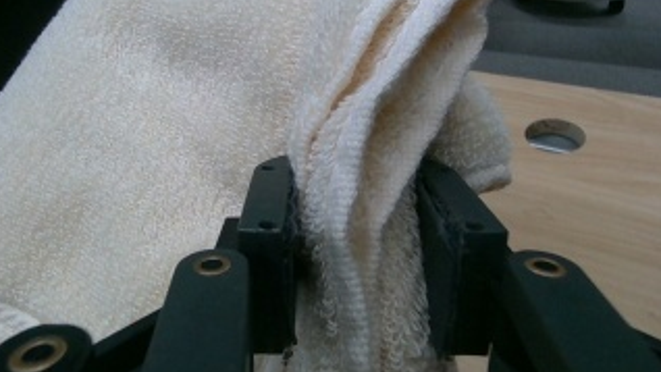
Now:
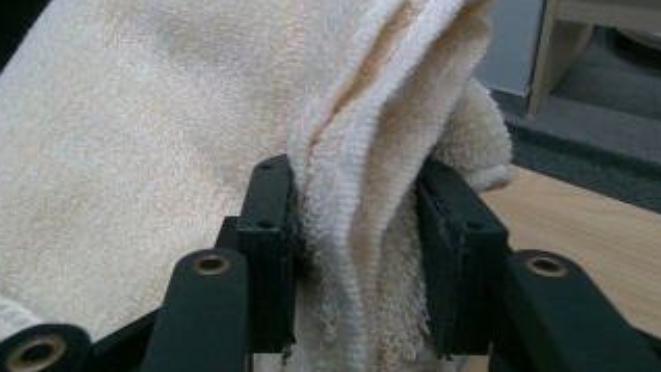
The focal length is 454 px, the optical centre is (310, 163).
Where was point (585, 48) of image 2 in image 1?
[491, 6]
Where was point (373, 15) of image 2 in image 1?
moved
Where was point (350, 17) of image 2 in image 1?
moved
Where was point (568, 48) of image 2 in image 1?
hidden
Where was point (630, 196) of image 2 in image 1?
hidden
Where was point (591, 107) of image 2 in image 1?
[495, 53]
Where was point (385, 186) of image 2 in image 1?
moved
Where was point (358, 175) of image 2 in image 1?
moved
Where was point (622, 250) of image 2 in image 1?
hidden
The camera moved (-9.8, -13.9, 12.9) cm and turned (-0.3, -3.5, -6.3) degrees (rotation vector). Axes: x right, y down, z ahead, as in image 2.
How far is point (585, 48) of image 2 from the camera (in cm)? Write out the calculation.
Match in image 1: (491, 6)
Lens distortion: small
Corrected for the turn = (491, 6) rotated by (0.3, 3.5, 6.3) degrees = (541, 22)
Disparity in x = 541 - 585 = -44 px
Pixels from centre = 541 - 310 = 231 px
Depth = (focal length × move right - pixels from centre × move ahead) / disparity = (454 × (-9.8) - 231 × 12.9) / (-44) = (-4449.2 - 2979.9) / (-44) = -7429.1 / (-44) = 168.8 cm
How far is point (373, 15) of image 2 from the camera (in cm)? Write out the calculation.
Match in image 1: it moved, so can't triangulate
Depth ≈ 7.9 cm
